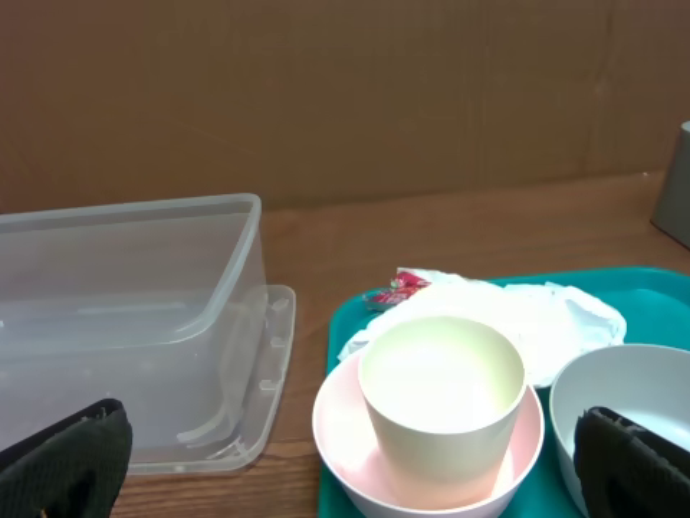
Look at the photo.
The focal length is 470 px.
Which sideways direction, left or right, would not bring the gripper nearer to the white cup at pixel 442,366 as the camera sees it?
left
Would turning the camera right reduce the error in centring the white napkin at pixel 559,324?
yes
